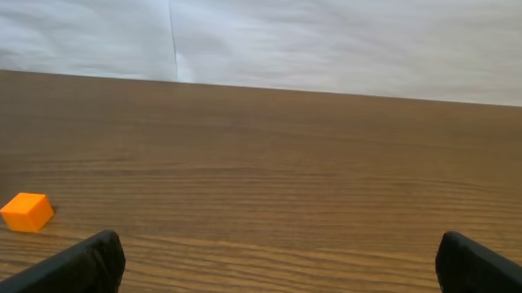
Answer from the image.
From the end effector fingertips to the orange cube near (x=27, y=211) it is 31.1 cm.
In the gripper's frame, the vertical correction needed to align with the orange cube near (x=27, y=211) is 11.9 cm down.
